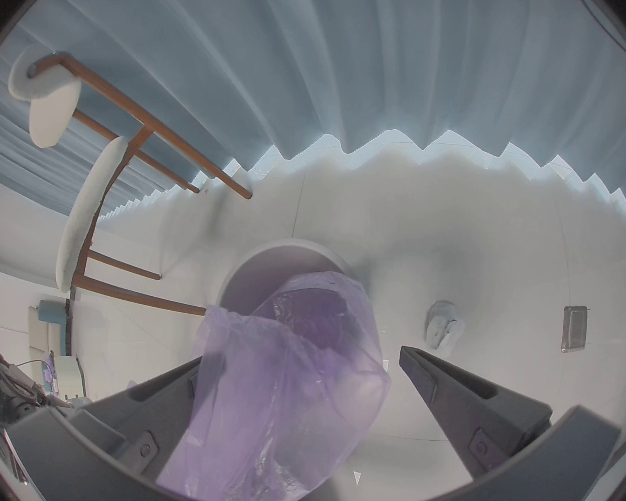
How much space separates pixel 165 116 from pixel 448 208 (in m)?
0.887

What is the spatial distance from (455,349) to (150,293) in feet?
3.794

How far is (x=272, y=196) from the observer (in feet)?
2.044

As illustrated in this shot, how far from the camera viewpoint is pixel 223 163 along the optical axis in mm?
709

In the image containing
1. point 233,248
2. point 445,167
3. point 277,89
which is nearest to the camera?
point 277,89

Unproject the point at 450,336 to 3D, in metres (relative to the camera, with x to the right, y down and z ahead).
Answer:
(0.251, 0.152, 0.281)

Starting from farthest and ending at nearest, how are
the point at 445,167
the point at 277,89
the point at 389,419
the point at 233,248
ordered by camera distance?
the point at 233,248, the point at 445,167, the point at 277,89, the point at 389,419

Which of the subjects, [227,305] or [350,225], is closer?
[227,305]

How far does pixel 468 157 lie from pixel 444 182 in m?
0.139

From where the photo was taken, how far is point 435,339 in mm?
294

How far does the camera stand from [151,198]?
100.9 centimetres

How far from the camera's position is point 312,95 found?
17.67 inches

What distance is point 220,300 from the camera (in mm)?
267

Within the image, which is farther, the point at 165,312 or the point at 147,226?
the point at 147,226

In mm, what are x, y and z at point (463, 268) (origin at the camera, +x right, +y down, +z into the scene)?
(351, 38, 373)

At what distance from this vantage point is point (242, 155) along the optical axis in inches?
23.86

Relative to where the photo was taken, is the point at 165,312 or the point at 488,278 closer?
the point at 488,278

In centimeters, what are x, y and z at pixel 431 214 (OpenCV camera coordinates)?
(30.1, -9.4, 43.6)

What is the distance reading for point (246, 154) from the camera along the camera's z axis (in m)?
0.615

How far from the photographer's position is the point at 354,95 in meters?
0.375

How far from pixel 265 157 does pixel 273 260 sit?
573 millimetres

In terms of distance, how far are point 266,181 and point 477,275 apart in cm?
69.5

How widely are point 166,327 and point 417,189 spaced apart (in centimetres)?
101.8
